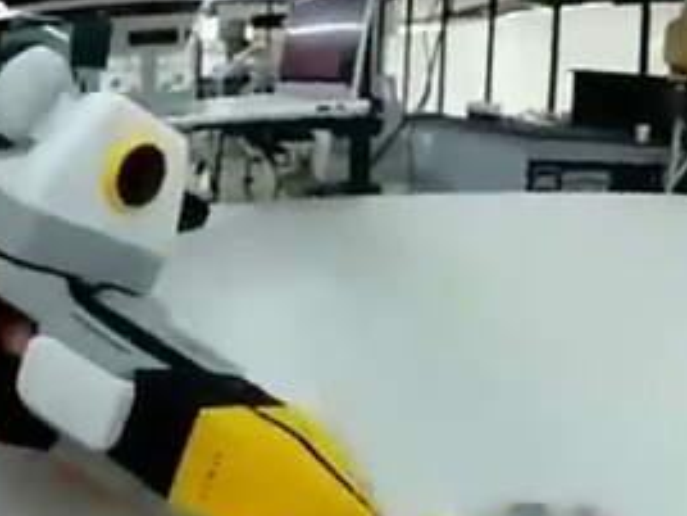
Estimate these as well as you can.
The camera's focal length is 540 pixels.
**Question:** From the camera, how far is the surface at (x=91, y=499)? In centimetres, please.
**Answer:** 19.3

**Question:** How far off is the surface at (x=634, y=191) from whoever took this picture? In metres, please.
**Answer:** 2.446

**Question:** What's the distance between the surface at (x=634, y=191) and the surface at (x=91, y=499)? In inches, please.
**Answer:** 109.7

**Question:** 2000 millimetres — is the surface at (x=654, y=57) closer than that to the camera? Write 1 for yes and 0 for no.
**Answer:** 0

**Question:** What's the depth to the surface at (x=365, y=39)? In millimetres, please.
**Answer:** 638

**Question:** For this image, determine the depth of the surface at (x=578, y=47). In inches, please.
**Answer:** 153.0

